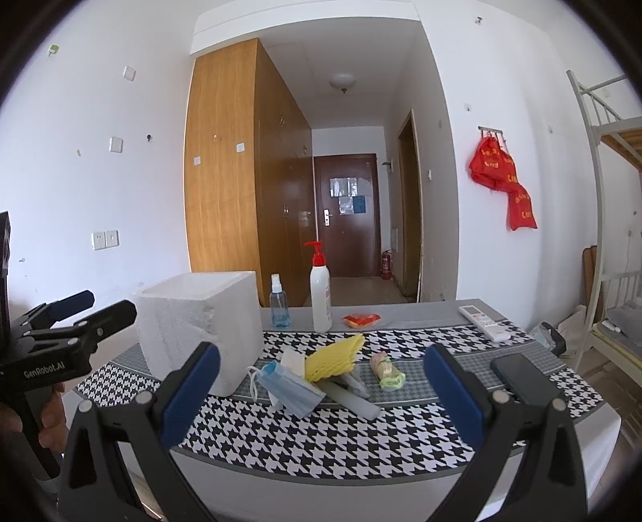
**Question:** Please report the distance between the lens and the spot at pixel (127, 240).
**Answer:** 41.7 inches

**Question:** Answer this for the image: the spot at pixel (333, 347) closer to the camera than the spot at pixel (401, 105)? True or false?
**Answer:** true

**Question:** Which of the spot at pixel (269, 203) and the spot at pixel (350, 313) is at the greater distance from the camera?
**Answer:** the spot at pixel (269, 203)

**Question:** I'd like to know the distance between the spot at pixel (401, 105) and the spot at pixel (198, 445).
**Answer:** 120.4 inches

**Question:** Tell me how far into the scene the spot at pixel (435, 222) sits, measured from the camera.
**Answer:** 67.2 inches

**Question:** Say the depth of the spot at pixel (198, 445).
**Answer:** 8.7 inches

